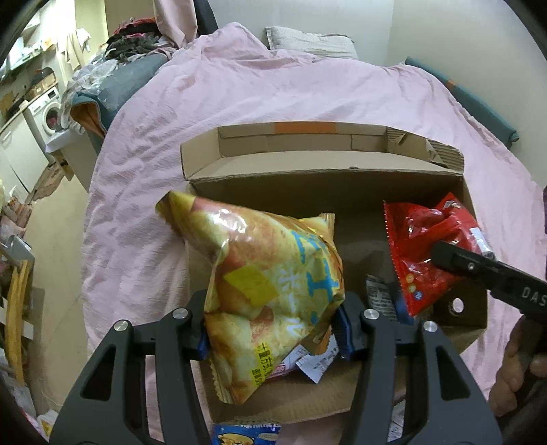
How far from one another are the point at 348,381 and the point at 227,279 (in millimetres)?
167

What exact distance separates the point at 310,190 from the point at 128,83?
0.441 m

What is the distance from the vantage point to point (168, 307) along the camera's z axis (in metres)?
0.212

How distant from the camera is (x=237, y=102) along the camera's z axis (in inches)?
18.03

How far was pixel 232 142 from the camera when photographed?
0.970 feet

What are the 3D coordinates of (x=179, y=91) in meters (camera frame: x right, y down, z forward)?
(-0.219, -0.294, 0.382)

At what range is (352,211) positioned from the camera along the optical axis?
240 millimetres

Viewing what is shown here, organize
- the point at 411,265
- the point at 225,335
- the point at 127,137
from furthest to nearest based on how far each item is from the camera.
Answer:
the point at 127,137
the point at 411,265
the point at 225,335

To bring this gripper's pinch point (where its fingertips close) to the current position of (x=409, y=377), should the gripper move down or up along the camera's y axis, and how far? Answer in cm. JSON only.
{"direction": "down", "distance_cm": 2.5}

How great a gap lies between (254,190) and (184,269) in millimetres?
151

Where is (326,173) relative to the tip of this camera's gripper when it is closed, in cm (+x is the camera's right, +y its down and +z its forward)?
(3.8, -6.8, 1.8)

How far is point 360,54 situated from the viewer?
1.120 metres

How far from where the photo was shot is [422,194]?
0.668 ft

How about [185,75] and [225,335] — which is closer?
[225,335]

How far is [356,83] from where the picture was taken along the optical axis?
0.648 meters

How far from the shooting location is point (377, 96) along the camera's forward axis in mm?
585

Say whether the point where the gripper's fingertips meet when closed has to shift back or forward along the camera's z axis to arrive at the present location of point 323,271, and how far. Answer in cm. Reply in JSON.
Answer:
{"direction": "back", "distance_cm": 5.4}

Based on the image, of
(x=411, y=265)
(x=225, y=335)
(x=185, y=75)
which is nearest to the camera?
(x=225, y=335)

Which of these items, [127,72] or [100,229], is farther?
[127,72]

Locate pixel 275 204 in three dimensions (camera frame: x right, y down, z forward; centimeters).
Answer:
(0.1, -1.4, 19.2)

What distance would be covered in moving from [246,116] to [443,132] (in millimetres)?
634

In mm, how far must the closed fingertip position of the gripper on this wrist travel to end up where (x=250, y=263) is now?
67

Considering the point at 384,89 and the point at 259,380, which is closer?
the point at 259,380

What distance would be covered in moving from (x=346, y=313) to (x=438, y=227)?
0.117 m

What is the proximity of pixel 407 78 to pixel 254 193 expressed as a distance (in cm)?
111.0

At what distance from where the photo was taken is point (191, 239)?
7.4 centimetres

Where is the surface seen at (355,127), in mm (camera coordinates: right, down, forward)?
(132, -152, 306)
